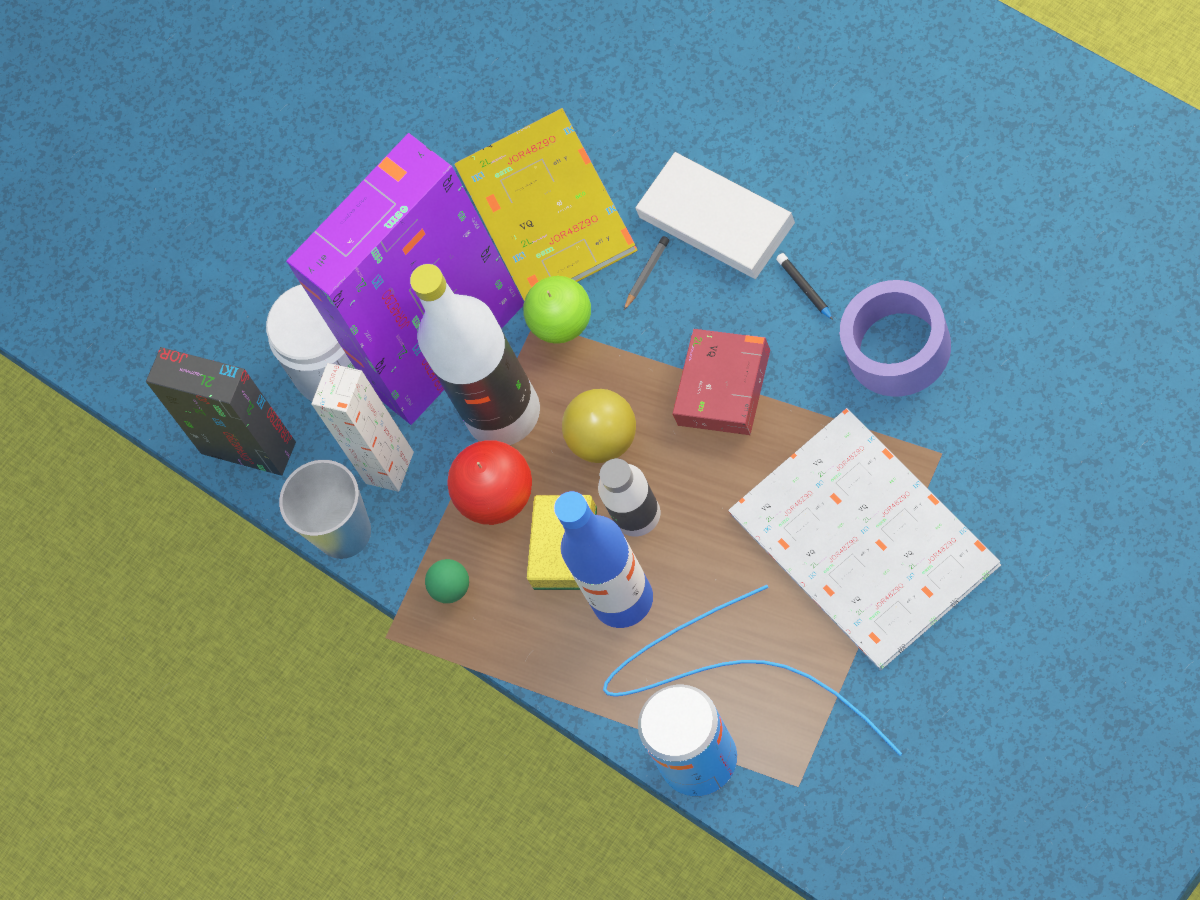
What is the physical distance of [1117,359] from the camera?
12.052 feet

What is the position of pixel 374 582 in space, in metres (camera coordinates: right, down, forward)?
(-0.220, 0.129, 3.745)

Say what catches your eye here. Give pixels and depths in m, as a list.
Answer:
- ball (447, 581): 3.683 m

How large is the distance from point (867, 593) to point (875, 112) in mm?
519

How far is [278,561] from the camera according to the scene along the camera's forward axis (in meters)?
4.484

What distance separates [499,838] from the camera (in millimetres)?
4288

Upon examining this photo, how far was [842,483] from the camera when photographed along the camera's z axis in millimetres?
3671

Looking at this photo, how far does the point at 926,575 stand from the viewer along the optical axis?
11.861 ft

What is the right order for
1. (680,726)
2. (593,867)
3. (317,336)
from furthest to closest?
(593,867), (317,336), (680,726)

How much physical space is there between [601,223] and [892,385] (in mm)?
357

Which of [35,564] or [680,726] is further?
[35,564]

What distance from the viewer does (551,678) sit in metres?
3.665

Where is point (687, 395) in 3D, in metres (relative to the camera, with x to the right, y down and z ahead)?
(0.085, -0.053, 3.720)

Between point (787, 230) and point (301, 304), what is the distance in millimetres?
484

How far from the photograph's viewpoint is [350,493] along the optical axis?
3.745 meters

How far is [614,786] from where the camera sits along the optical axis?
4.284m

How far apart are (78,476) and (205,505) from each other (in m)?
0.168

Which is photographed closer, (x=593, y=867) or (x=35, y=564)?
(x=593, y=867)
